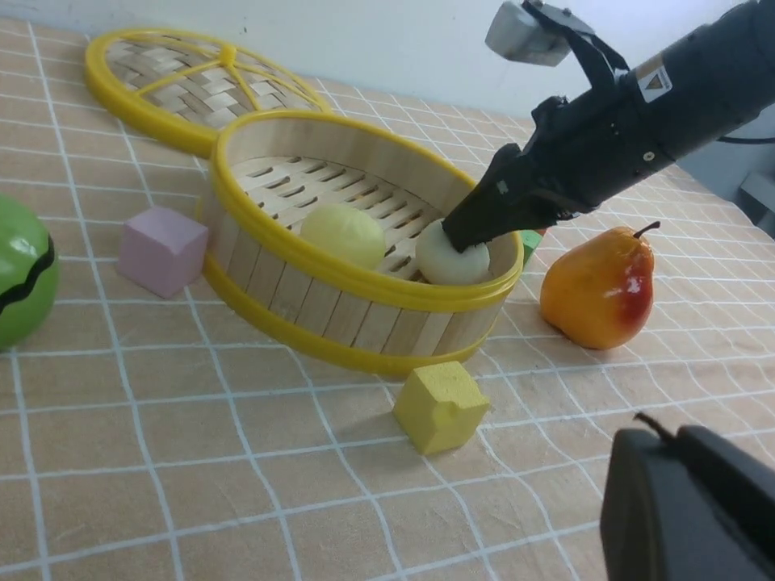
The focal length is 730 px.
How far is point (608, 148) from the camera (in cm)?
39.5
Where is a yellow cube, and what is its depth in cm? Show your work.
Pixel: (440, 408)
Endpoints: (413, 370), (465, 442)
Size in the image = sqrt((465 - 413)**2 + (442 - 370)**2) = 89 px
Physical size ~ 5.1 cm
Depth = focal length * physical size / size in the image = 730 * 5.1 / 89 = 41.8 cm
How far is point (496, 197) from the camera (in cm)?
43.4
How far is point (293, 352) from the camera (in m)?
0.427
